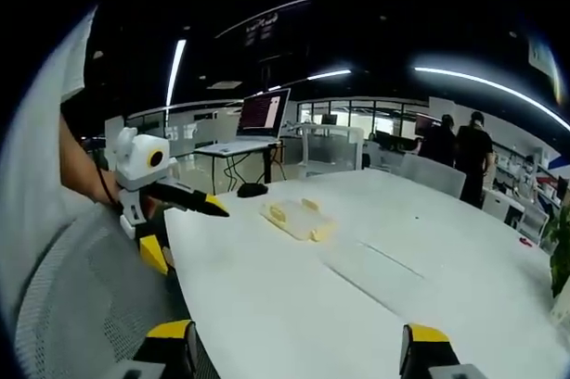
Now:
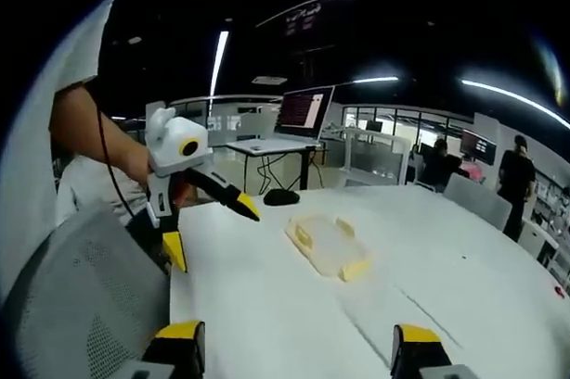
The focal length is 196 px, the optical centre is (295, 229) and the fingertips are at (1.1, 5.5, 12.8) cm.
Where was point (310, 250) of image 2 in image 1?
[284, 223]
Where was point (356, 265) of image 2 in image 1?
[323, 229]
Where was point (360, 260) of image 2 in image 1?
[326, 225]
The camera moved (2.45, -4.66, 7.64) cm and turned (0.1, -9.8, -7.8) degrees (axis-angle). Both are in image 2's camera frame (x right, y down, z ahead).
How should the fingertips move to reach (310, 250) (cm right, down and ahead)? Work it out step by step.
In image 1: (284, 223)
Lens distortion: small
With the camera's turn undone = (284, 223) rotated by (-0.1, 9.8, 7.8) degrees = (318, 224)
Parallax in y = 224 - 250 = -26 px
Pixels from centre = 224 - 229 = -5 px
Depth = (focal length * move down - pixels from centre * move ahead) / parallax = (196 * (-4.66) - (-5) * 7.64) / (-26) = (-913.36 - (-38.2)) / (-26) = -875.16 / (-26) = 33.7 cm
Right of the camera = (x - centre x) * depth / focal length = (310 - 295) * 33.7 / 196 = 2.6 cm
Down from the camera = (y - centre y) * depth / focal length = (250 - 229) * 33.7 / 196 = 3.6 cm
Offset = (right, down, depth) - fingertips = (2.6, 3.6, 33.7) - (1.1, 5.5, 12.8) = (1.5, -1.9, 20.9) cm
Between the fingers? no
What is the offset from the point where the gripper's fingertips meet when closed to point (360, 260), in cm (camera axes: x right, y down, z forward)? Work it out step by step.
In image 1: (326, 225)
Lens distortion: small
With the camera's turn undone = (326, 225) rotated by (-0.1, 9.8, 7.8) degrees = (362, 232)
Parallax in y = 232 - 260 = -28 px
Pixels from centre = 232 - 229 = 3 px
Depth = (focal length * move down - pixels from centre * move ahead) / parallax = (196 * (-4.66) - 3 * 7.64) / (-28) = (-913.36 - 22.92) / (-28) = -936.28 / (-28) = 33.4 cm
Right of the camera ≈ 11.8 cm
Down from the camera ≈ 5.5 cm
Offset = (right, down, depth) - fingertips = (11.8, 5.5, 33.4) - (1.1, 5.5, 12.8) = (10.7, 0.0, 20.6) cm
Between the fingers? no
